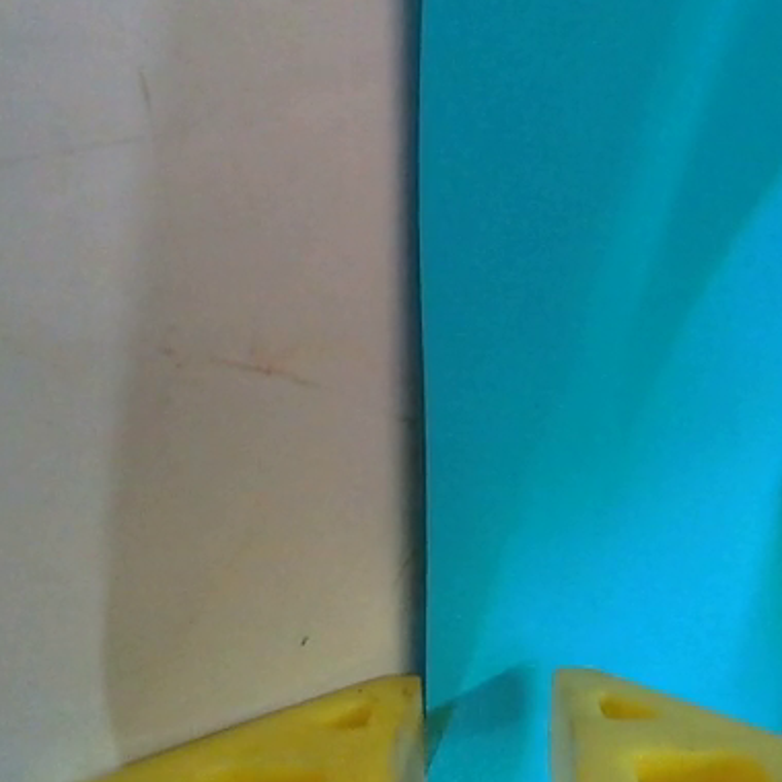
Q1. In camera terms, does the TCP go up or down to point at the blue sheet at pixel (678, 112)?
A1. Up from the camera's view.

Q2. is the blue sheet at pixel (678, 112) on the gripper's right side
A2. yes

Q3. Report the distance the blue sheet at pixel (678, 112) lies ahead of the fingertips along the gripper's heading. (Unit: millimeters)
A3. 26 millimetres in the pointing direction.

